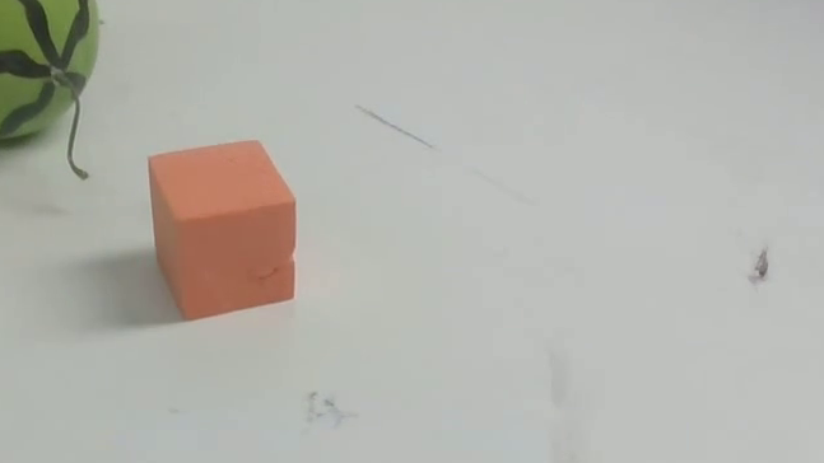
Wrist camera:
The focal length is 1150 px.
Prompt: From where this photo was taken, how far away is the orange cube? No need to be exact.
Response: roughly 13 inches

